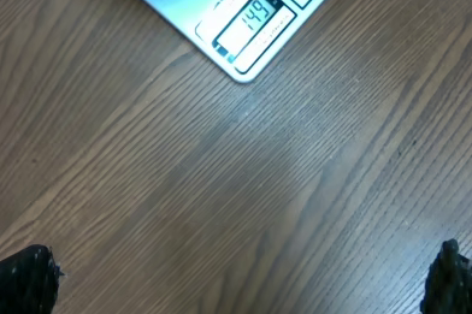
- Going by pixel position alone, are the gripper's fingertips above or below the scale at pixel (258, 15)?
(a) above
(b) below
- b
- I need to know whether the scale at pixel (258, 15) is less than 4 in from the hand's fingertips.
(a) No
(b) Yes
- a
